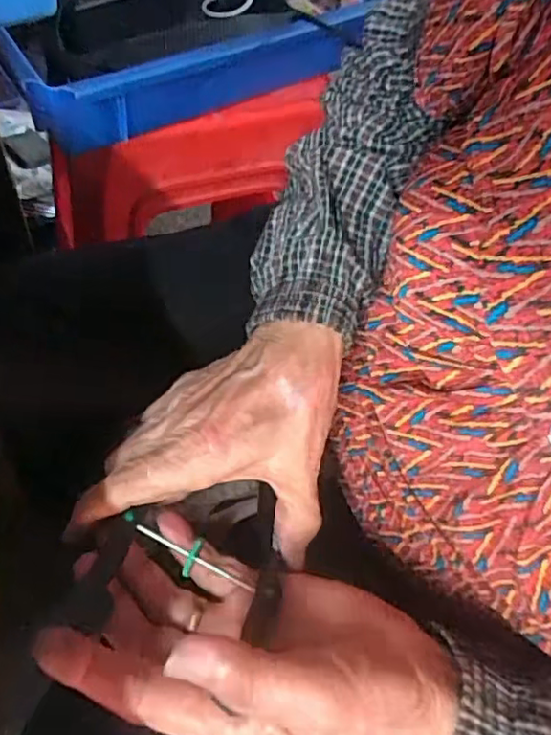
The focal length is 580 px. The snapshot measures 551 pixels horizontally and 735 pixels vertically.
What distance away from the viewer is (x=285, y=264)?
12.01 inches

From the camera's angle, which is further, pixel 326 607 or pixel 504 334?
pixel 326 607

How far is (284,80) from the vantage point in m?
0.554

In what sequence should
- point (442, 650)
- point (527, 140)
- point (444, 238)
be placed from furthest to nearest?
point (442, 650)
point (444, 238)
point (527, 140)

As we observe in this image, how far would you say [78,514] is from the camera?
275 millimetres

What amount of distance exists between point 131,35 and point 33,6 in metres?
0.263

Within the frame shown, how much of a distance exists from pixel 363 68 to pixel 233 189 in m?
0.290

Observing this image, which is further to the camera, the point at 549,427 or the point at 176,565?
the point at 176,565

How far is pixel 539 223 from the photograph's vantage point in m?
0.209

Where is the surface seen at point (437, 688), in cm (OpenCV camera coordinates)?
(5.9, 11.8, 24.3)

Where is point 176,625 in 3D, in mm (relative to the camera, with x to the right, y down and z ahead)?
(-45, 112, 271)

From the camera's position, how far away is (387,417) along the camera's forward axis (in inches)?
11.80

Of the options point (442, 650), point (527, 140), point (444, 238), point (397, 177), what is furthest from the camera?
point (397, 177)

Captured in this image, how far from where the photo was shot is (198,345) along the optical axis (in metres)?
0.513

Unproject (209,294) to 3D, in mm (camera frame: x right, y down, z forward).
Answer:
(-60, -67, 506)

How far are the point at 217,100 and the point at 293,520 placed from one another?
404mm

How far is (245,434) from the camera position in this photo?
0.885 ft

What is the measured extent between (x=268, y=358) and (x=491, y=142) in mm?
133

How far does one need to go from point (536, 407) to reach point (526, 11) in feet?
0.476

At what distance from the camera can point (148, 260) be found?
493 mm

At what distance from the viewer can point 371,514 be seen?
34.1cm

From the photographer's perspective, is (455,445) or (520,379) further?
(455,445)

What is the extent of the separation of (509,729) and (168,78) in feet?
1.515
